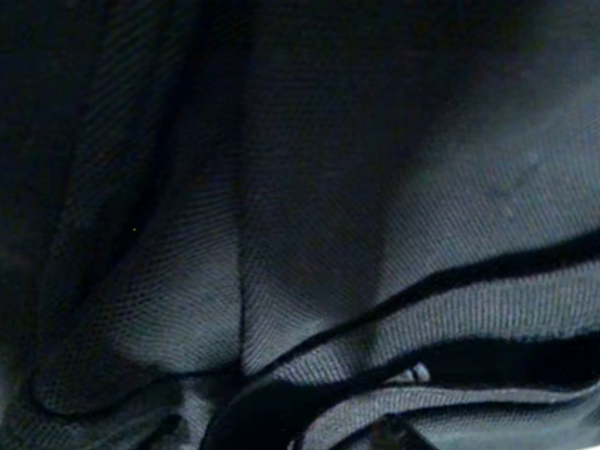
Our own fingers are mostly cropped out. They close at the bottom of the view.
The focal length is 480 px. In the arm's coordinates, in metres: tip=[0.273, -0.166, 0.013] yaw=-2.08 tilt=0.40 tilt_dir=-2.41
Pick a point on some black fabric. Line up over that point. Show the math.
Black fabric: at (192, 208)
Spot straight below the gripper: (272, 425)
Gap right in the image ≈ -0.011 m
Gap up in the image ≈ 0.046 m
Image right, in the arm's axes = (cos(yaw), sin(yaw)) = (cos(-2.08), sin(-2.08)) = (-0.487, -0.873)
Image up, in the arm's axes = (-sin(yaw), cos(yaw)) = (0.873, -0.487)
Move = gap right × image right + gap up × image up = -0.011 × (-0.487, -0.873) + 0.046 × (0.873, -0.487) = (0.046, -0.013) m
Target = tip + move = (0.273, -0.166) + (0.046, -0.013) = (0.319, -0.179) m
Length of the move = √(0.046² + (-0.013)²) = 0.048 m
Lined up already (within 0.02 m)? 0.048 ≥ 0.02, so no
